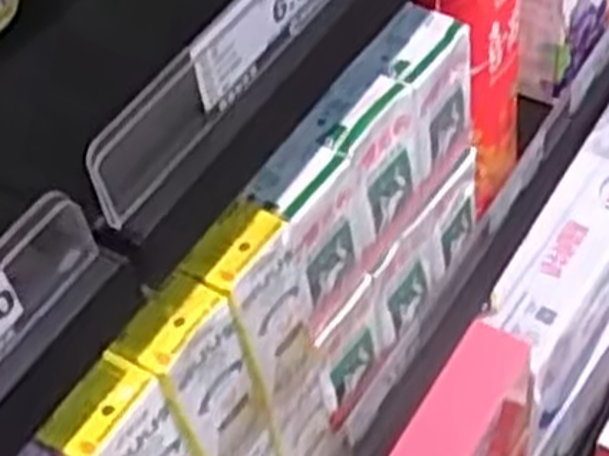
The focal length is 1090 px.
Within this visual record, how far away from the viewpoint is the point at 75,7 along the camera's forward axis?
1.639ft

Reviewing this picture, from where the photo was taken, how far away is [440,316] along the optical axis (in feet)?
2.560

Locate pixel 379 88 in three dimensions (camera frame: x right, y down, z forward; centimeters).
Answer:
(4.4, -8.2, 63.2)

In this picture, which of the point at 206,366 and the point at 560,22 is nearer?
the point at 206,366

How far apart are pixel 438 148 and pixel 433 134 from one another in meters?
0.024

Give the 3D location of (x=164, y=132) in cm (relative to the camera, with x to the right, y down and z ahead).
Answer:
(-5.5, -3.8, 42.8)

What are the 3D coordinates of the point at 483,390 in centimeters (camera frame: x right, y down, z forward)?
(14.8, 13.4, 90.2)

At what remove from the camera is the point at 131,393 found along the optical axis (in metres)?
0.490

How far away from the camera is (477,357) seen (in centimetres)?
90.0

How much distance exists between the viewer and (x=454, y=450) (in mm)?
898

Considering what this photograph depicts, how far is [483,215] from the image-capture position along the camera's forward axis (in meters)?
0.802

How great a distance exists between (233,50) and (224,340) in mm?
162

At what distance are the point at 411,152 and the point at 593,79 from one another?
31.7 cm

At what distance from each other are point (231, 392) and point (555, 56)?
442 millimetres

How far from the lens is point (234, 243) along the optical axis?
536mm

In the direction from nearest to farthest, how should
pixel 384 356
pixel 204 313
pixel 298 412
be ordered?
pixel 204 313 < pixel 298 412 < pixel 384 356

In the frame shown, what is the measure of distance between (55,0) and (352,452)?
38.0 centimetres

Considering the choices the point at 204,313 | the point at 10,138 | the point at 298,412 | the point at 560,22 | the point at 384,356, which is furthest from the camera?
the point at 560,22

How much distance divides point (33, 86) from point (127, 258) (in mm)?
119

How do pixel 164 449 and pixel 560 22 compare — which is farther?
pixel 560 22

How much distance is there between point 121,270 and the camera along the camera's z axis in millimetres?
395

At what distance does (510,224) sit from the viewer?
2.744 ft

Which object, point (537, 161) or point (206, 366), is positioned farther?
point (537, 161)
